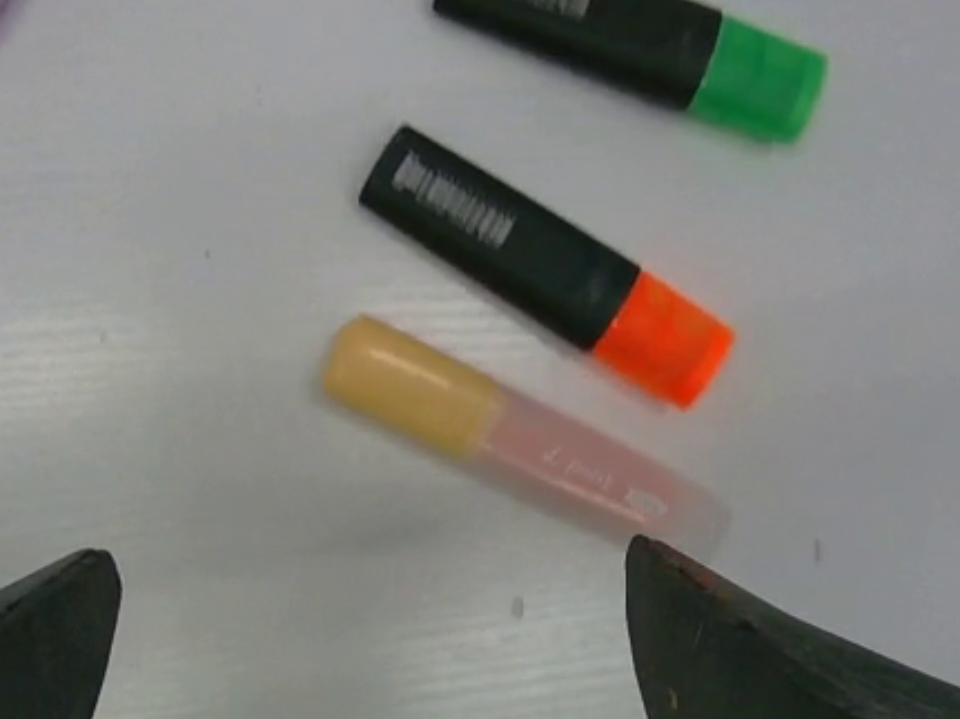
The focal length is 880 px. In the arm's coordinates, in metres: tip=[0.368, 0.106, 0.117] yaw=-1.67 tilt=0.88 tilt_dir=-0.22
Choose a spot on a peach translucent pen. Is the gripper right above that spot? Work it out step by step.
Peach translucent pen: at (386, 377)
Going straight down, the gripper lands at: (335, 521)
Error right in the picture ≈ 0.012 m
Error up in the picture ≈ 0.037 m
Picture right, in the arm's axes = (cos(yaw), sin(yaw)) = (cos(-1.67), sin(-1.67)) = (-0.099, -0.995)
Picture up, in the arm's axes = (-sin(yaw), cos(yaw)) = (0.995, -0.099)
Move = error right × picture right + error up × picture up = 0.012 × (-0.099, -0.995) + 0.037 × (0.995, -0.099) = (0.036, -0.016) m
Target = tip + move = (0.368, 0.106) + (0.036, -0.016) = (0.404, 0.090) m
Length of the move = √(0.036² + (-0.016)²) = 0.039 m
Lined up (within 0.02 m)? 0.039 ≥ 0.02, so no
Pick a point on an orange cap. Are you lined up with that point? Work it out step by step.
Orange cap: at (664, 343)
Going straight down, the gripper lands at: (335, 521)
Error right in the picture ≈ 0.085 m
Error up in the picture ≈ 0.046 m
Picture right, in the arm's axes = (cos(yaw), sin(yaw)) = (cos(-1.67), sin(-1.67)) = (-0.099, -0.995)
Picture up, in the arm's axes = (-sin(yaw), cos(yaw)) = (0.995, -0.099)
Move = error right × picture right + error up × picture up = 0.085 × (-0.099, -0.995) + 0.046 × (0.995, -0.099) = (0.037, -0.089) m
Target = tip + move = (0.368, 0.106) + (0.037, -0.089) = (0.405, 0.017) m
Length of the move = √(0.037² + (-0.089)²) = 0.096 m
Lined up (within 0.02 m)? 0.096 ≥ 0.02, so no
